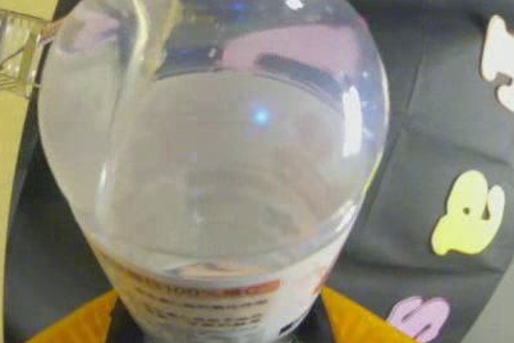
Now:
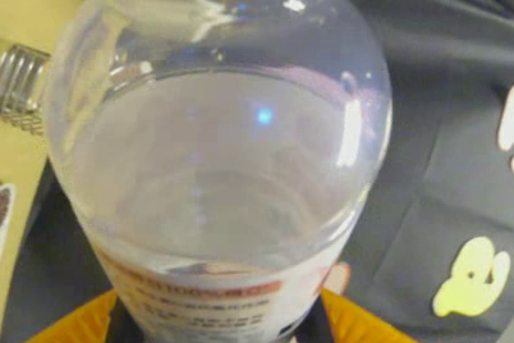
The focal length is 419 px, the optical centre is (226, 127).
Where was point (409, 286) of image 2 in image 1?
[406, 222]
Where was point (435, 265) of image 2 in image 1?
[430, 200]
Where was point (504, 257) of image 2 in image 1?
[498, 192]
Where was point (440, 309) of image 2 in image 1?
[439, 247]
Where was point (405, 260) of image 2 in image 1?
[399, 195]
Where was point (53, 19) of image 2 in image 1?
out of view
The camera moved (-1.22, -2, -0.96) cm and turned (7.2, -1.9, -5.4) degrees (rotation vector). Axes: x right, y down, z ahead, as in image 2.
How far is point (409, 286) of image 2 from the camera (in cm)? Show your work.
In image 1: (406, 222)
Lens distortion: too large to triangulate
Depth by eye: about 81.6 cm
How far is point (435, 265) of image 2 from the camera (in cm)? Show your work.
In image 1: (430, 200)
Lens distortion: too large to triangulate
Depth by eye: about 83.1 cm
